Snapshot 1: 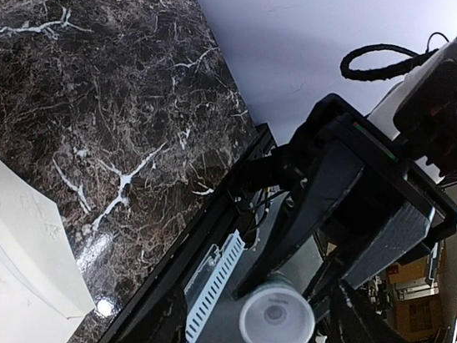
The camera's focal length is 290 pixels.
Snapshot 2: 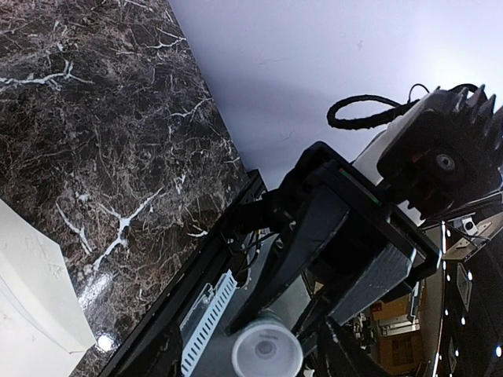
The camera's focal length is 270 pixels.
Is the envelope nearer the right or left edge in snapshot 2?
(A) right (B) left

B

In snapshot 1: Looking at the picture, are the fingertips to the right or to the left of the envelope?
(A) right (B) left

A

